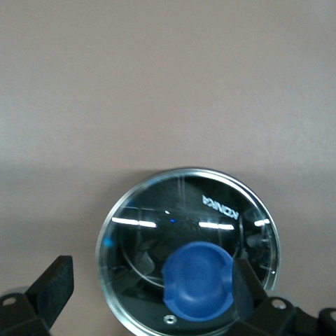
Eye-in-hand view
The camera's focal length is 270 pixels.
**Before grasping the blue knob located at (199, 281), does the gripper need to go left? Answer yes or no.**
No

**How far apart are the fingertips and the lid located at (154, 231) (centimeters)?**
10.9cm

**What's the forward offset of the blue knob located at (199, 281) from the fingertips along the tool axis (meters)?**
0.041m

